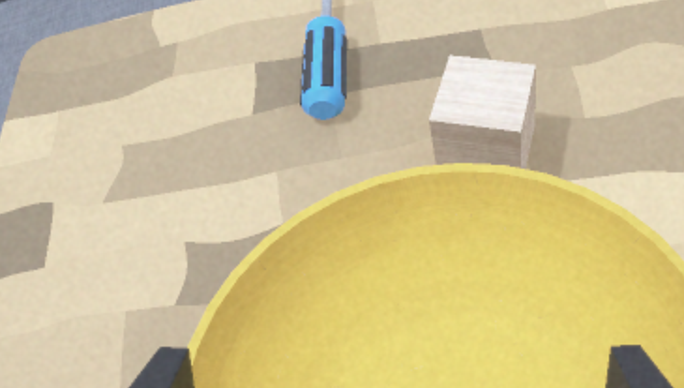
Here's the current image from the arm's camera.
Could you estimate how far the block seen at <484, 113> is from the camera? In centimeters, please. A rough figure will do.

About 25 centimeters.

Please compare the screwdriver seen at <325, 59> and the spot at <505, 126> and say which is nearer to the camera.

Going with the spot at <505, 126>.

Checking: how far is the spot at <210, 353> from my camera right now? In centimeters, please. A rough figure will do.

The spot at <210, 353> sits about 21 centimeters away.

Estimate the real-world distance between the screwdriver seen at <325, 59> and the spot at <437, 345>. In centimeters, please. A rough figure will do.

About 12 centimeters.

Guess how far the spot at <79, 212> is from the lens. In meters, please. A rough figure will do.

Looks like 0.30 meters.

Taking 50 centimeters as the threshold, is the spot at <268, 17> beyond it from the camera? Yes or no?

no

